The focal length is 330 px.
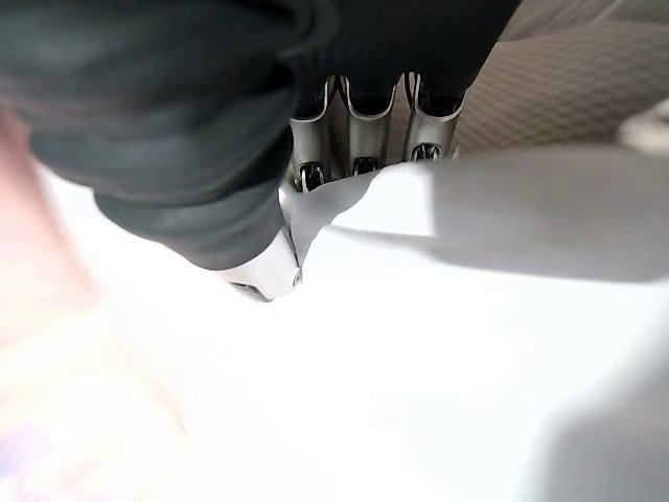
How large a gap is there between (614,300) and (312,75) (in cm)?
9.7

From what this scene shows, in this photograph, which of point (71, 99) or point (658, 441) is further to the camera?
point (658, 441)

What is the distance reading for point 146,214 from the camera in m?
0.07

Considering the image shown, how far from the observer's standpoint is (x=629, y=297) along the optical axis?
3.45 inches

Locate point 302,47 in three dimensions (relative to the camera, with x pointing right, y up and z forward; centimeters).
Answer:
(-0.3, 3.7, 5.6)

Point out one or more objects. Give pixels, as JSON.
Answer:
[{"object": "white cloth", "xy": [417, 345]}]

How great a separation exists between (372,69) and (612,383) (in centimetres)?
10.2

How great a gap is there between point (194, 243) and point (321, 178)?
2.05 inches

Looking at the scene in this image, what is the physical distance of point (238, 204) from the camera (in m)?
0.07

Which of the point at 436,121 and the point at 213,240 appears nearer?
the point at 213,240

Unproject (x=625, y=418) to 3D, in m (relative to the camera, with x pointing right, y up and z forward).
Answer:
(0.080, -0.040, 0.086)

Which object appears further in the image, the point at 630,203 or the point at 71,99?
the point at 630,203

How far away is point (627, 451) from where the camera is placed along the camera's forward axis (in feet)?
0.27

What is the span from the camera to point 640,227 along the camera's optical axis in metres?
0.09

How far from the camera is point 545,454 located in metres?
0.09

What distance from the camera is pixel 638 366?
86 millimetres

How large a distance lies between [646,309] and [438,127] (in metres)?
0.07

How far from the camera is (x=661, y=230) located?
0.09 m
